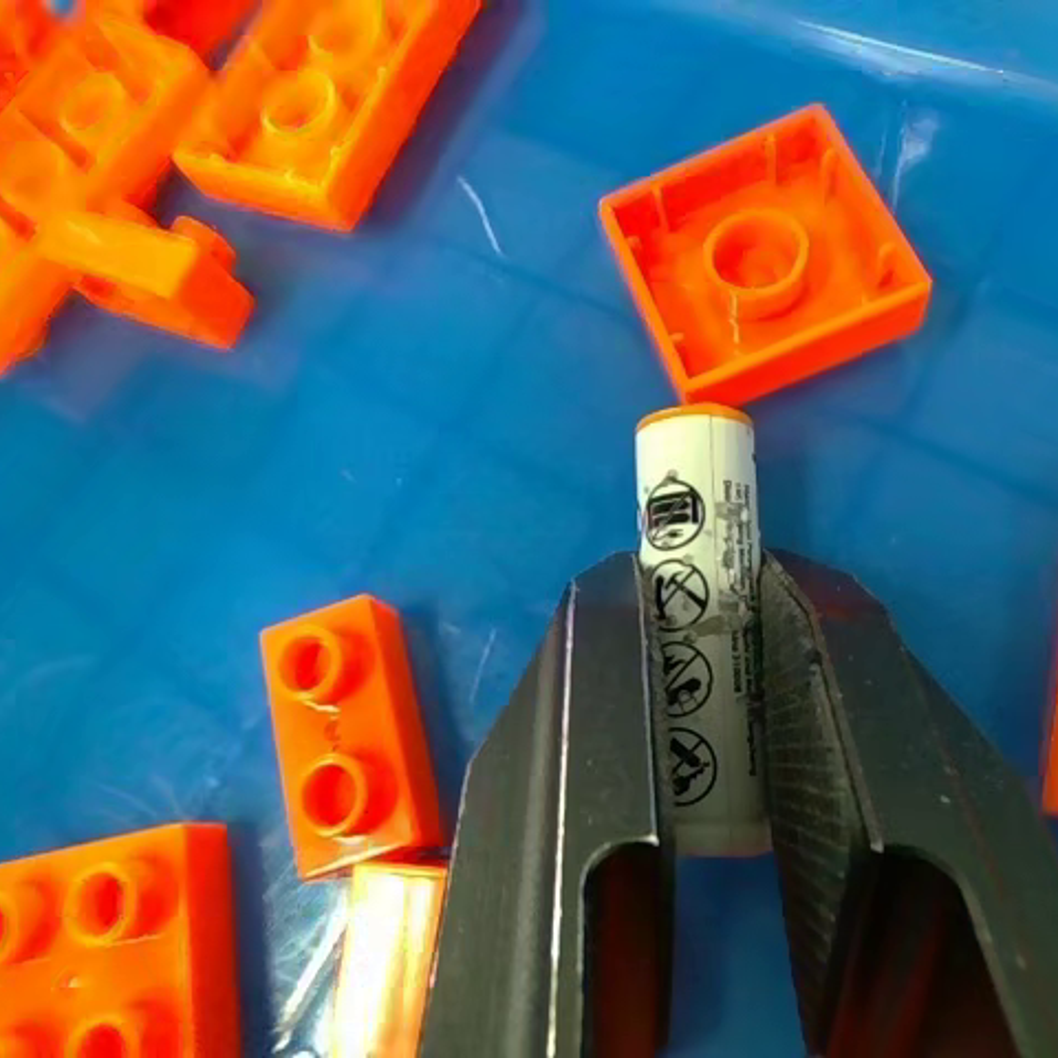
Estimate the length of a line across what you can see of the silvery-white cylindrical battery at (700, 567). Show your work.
Physical size ≈ 5.0 cm
Endpoints: (694, 406), (711, 854)
Size in pixels = sqrt((711 - 694)^2 + (854 - 406)^2) = 448 px
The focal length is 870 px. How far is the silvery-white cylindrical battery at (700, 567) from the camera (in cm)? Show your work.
Distance = focal length * physical size / size in pixels = 870 * 5.0 / 448 = 9.7 cm
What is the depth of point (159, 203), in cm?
15.8
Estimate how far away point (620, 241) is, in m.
0.119
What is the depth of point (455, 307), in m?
0.135
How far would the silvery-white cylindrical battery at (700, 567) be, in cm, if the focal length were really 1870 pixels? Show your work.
Distance = focal length * physical size / size in pixels = 1870 * 5.0 / 448 = 20.9 cm
